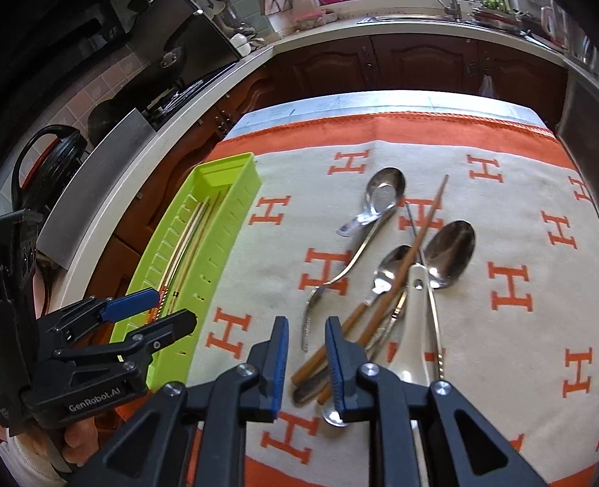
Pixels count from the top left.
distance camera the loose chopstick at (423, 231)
About 18.8 cm.
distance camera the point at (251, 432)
About 15.7 cm.
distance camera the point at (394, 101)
About 35.6 cm.
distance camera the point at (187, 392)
About 6.6 cm.
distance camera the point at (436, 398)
About 5.6 cm.
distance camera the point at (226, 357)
About 20.6 cm.
